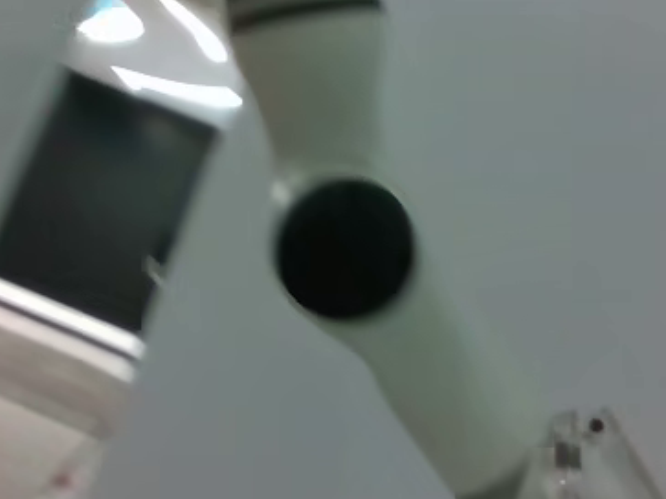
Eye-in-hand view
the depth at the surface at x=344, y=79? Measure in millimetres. It's roughly 450 mm from the lens.
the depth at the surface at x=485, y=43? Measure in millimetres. It's roughly 768 mm from the lens.
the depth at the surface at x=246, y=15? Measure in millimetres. It's roughly 454 mm from the lens.
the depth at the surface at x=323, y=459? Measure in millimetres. It's roughly 757 mm from the lens.
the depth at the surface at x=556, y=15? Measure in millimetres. It's roughly 766 mm from the lens.
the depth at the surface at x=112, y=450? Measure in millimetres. It's roughly 775 mm from the lens.
